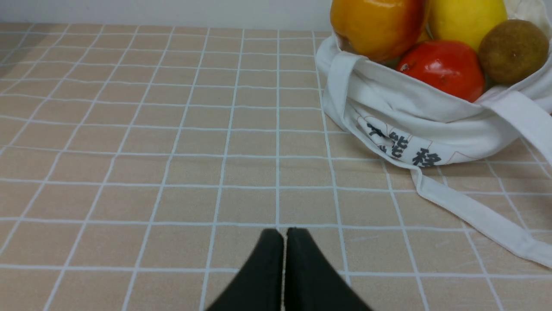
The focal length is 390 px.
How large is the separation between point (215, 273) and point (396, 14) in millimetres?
241

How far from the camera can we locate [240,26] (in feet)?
1.778

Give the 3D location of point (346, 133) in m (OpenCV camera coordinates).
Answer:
(0.067, -0.026, 0.377)

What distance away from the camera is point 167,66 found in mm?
458

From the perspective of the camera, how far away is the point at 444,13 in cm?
34.8

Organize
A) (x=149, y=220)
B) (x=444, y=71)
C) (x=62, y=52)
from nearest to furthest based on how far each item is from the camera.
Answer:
1. (x=149, y=220)
2. (x=444, y=71)
3. (x=62, y=52)

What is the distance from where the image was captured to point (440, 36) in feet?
1.173

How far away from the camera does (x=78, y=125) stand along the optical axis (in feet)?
1.213

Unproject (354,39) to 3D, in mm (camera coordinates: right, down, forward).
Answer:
(66, -103, 334)

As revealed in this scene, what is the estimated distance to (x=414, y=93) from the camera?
0.311 m

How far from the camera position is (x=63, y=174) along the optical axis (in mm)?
322

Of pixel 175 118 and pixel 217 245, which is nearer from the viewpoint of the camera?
pixel 217 245

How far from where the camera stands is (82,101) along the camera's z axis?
0.400 metres

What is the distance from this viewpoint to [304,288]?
0.268 feet

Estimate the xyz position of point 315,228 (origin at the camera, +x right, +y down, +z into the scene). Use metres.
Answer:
(0.028, 0.051, 0.290)

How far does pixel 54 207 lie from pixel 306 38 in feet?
1.207

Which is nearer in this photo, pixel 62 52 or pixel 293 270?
pixel 293 270

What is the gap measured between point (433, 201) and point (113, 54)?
1.301 feet

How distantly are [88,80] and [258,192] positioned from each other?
25.0cm

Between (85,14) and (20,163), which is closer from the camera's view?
(20,163)

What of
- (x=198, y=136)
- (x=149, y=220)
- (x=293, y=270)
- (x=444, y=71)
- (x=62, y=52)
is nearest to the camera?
(x=293, y=270)

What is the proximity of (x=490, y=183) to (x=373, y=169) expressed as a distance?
0.096 m

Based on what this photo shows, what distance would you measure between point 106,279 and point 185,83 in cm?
24.3
